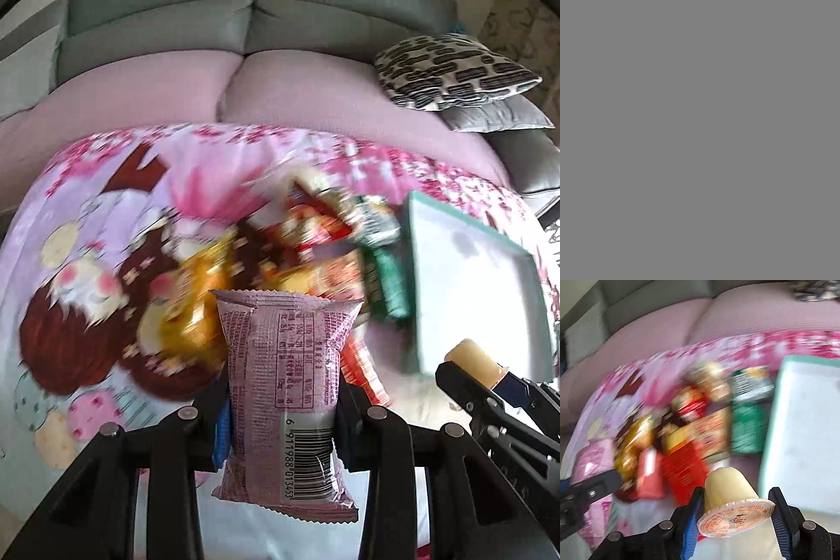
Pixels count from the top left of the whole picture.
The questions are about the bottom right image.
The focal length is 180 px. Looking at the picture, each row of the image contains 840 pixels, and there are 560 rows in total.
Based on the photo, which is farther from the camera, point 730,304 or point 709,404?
point 730,304

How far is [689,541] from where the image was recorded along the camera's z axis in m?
0.070

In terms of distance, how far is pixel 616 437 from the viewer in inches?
13.56

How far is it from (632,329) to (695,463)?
2.895ft

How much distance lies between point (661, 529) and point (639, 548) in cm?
1.5

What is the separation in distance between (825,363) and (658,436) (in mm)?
302

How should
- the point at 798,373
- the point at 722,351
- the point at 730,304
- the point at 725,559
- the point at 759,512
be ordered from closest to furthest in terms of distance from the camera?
the point at 759,512, the point at 725,559, the point at 798,373, the point at 722,351, the point at 730,304

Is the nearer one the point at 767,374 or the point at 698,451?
the point at 698,451

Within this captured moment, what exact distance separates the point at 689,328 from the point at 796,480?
0.613 meters

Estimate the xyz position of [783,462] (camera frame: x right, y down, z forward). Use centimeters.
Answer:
(9.9, 5.1, 19.4)

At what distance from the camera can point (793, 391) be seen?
24.6cm

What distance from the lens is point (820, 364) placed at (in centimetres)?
23.6

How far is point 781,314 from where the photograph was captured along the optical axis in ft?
1.305

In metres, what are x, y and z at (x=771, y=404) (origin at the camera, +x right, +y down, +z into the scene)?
(0.104, -0.025, 0.248)

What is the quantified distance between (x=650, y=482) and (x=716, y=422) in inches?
4.60

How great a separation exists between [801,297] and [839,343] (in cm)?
24.2

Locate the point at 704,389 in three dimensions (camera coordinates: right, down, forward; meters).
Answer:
(0.005, -0.040, 0.235)

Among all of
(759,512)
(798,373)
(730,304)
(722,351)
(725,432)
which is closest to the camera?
(759,512)

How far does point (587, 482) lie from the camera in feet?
0.365

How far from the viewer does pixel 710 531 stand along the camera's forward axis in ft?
0.321

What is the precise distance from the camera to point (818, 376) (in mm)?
243

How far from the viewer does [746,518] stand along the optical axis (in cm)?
9.2
